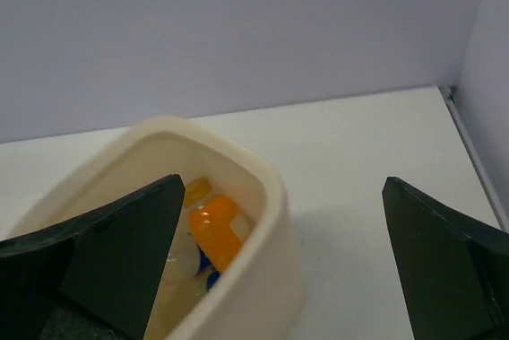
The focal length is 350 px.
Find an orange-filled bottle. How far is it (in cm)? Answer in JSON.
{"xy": [219, 227], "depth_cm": 42.4}
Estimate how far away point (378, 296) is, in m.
0.474
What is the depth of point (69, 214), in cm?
33.2
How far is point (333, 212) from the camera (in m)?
0.563
